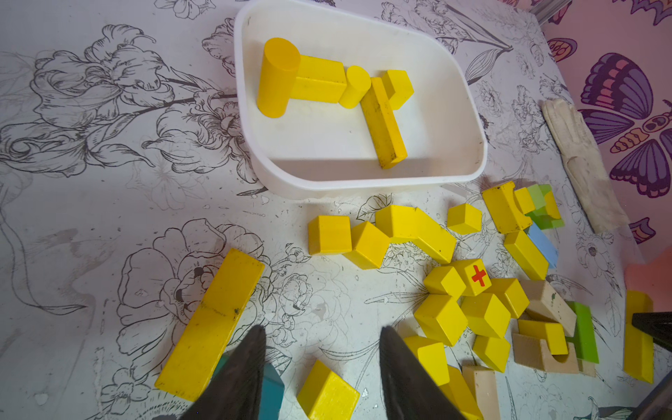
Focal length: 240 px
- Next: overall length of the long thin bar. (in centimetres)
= 8.7
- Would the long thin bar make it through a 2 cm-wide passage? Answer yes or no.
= No.
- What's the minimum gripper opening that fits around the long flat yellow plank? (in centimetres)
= 3.0
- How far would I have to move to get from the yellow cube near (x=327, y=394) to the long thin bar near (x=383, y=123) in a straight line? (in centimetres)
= 23.5
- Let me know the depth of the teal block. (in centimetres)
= 14.8
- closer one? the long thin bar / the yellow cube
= yellow cube
